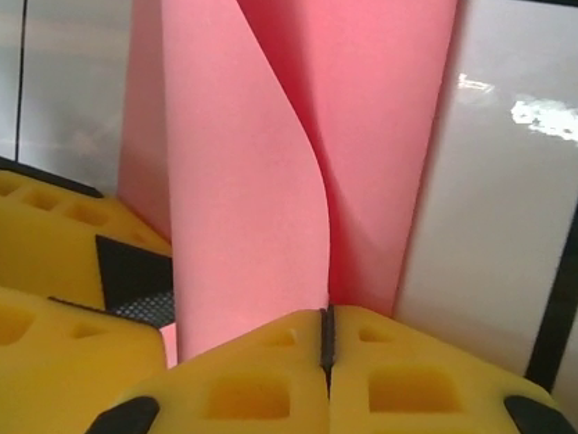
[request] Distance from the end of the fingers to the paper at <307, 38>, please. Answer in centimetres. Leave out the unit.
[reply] 5.3
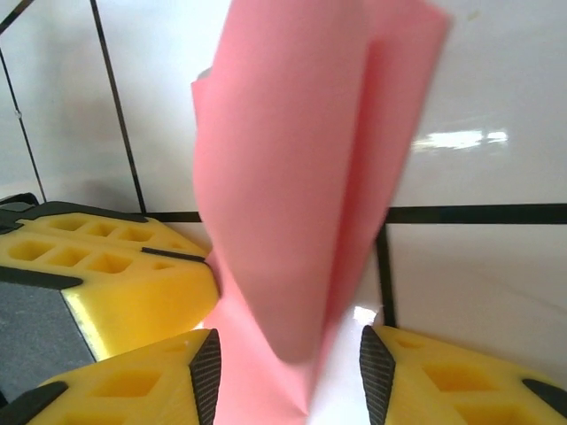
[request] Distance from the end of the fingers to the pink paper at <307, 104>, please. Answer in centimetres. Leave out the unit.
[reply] 6.1
